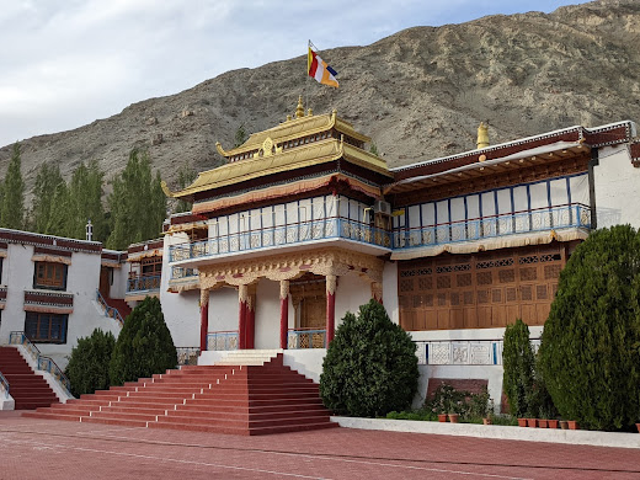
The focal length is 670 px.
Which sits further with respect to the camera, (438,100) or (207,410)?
(438,100)

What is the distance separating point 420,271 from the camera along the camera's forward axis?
2302cm

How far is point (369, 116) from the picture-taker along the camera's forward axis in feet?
259

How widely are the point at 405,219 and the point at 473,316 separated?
4.46m

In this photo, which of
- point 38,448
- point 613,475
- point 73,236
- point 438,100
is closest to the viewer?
point 613,475

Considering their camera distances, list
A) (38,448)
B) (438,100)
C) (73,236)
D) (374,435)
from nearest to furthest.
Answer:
(38,448) → (374,435) → (73,236) → (438,100)

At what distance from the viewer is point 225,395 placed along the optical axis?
18.4m

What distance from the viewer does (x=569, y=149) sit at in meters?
19.6

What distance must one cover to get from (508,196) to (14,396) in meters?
18.6

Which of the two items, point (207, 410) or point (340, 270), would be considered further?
point (340, 270)

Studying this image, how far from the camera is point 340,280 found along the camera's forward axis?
81.2 feet

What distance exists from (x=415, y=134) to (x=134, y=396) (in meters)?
52.9

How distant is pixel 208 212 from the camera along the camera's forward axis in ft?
86.5

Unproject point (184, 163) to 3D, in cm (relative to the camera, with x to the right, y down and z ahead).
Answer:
(-1460, -826, 7149)

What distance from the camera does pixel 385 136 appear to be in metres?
71.9

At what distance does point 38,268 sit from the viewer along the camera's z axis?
3034 centimetres

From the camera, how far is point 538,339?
58.5 feet

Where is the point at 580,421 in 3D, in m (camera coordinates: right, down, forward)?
(5.47, 3.82, 14.21)

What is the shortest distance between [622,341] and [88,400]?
1575cm

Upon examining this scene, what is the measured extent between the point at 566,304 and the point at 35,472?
35.3ft

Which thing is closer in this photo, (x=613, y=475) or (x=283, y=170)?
(x=613, y=475)

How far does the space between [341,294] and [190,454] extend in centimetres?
1313

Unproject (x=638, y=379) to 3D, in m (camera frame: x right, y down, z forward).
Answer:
(6.16, 2.70, 13.11)
